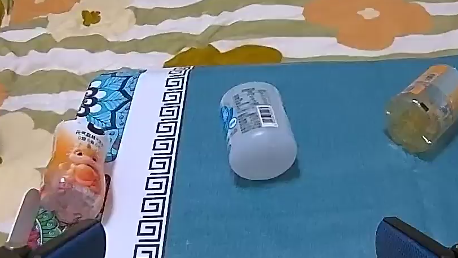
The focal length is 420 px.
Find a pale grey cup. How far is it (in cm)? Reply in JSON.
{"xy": [257, 130], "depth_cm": 34.6}
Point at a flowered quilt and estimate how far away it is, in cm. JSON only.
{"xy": [192, 0], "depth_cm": 101.0}
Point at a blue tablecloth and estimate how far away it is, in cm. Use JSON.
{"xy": [277, 243], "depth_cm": 33.4}
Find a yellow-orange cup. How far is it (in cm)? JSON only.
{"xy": [429, 110], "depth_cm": 34.5}
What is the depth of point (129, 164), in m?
0.409
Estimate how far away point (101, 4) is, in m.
1.062
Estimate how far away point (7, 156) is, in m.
0.691
